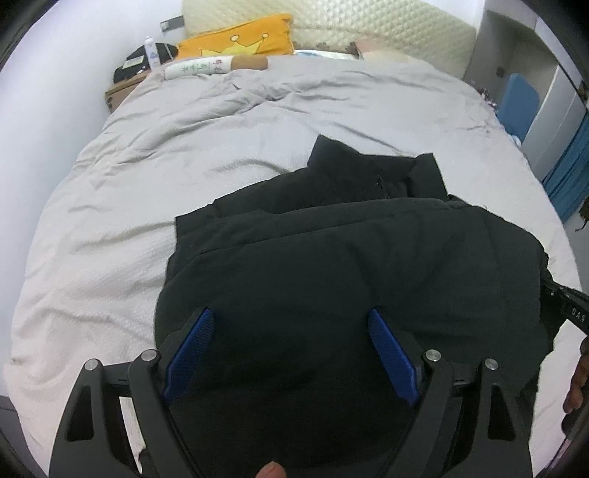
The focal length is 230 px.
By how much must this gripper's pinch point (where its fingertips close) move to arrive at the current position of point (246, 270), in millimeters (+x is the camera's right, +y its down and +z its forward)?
(-25, -21, 2)

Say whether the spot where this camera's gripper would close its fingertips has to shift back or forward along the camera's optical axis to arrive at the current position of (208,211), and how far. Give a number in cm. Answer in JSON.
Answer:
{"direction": "forward", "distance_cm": 11.6}

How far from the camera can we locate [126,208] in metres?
0.331

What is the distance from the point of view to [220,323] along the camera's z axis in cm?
12.0

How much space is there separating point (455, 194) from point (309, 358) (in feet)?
1.496

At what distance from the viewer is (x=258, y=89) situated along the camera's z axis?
514 mm

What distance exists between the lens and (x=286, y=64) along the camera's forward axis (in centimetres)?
66.6

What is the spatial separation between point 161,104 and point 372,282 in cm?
79.0

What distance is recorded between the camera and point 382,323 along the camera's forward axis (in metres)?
0.100

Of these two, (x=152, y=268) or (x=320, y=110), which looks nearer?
(x=152, y=268)

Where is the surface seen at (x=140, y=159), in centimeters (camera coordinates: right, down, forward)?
(-33.9, -20.0, 41.1)

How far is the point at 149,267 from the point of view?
265mm

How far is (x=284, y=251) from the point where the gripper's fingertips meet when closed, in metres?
0.032

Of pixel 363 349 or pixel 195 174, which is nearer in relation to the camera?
pixel 363 349

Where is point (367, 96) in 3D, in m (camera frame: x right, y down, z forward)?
(0.243, -0.464, 0.555)

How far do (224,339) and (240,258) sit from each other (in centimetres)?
5.0

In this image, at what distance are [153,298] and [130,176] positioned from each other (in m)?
0.304

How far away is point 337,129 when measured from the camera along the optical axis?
1.462ft

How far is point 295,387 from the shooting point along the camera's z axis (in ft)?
0.348

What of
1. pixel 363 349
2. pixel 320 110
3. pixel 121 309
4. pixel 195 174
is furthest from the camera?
pixel 320 110

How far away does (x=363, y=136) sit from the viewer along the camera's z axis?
43.9 centimetres

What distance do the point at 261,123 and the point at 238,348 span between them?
0.477 metres

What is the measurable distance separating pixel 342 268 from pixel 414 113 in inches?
26.83

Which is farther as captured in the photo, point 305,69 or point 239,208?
point 305,69

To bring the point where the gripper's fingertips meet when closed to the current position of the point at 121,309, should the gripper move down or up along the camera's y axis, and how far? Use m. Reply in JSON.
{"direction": "down", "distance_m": 0.051}

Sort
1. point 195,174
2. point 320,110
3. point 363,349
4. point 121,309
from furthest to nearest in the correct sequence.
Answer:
point 320,110 → point 195,174 → point 121,309 → point 363,349

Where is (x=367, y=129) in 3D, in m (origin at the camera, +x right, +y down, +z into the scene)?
(0.184, -0.272, 0.455)
